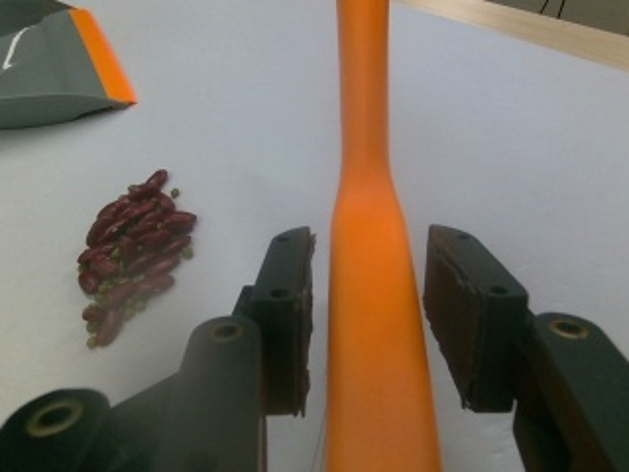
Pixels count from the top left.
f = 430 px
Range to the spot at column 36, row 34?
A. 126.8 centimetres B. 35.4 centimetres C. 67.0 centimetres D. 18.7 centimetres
B
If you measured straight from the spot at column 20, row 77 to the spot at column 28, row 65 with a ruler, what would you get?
1.6 centimetres
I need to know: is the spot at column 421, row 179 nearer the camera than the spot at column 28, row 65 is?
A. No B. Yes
B
